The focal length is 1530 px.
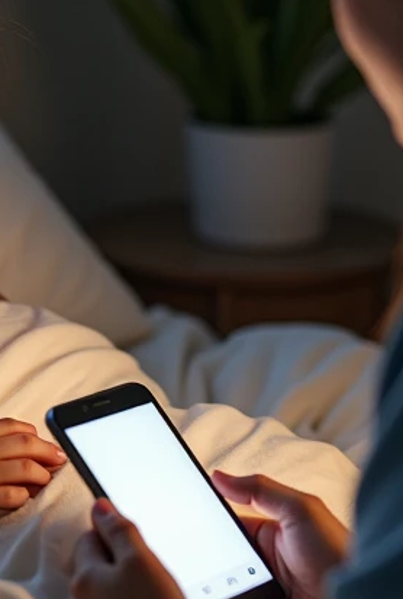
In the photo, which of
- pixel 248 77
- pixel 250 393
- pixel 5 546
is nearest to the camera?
pixel 5 546

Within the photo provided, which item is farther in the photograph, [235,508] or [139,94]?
[139,94]

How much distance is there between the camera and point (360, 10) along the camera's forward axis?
847mm

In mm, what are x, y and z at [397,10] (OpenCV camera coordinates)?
(104, -153, 824)

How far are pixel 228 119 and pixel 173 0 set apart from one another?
22 cm

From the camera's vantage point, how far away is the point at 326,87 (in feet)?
7.86

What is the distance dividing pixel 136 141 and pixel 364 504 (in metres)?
2.26

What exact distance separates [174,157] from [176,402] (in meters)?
1.55

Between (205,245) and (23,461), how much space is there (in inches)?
49.7

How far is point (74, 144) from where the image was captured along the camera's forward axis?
109 inches

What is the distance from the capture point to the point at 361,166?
2.92 m

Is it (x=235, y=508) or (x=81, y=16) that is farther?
(x=81, y=16)

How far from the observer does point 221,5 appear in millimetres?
2315

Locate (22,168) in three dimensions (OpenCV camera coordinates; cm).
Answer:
(-20, -15, 172)

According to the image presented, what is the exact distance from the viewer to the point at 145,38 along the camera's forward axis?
2.34 metres

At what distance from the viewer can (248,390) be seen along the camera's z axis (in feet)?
5.18

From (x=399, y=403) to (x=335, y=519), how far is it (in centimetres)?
39

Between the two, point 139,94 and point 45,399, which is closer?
point 45,399

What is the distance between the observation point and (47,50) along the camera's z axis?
2.64 metres

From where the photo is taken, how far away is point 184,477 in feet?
3.63

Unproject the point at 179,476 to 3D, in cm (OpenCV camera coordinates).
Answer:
(-2, 13, 111)

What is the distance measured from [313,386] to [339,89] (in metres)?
0.94

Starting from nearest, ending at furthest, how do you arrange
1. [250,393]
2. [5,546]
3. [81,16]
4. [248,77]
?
[5,546] → [250,393] → [248,77] → [81,16]
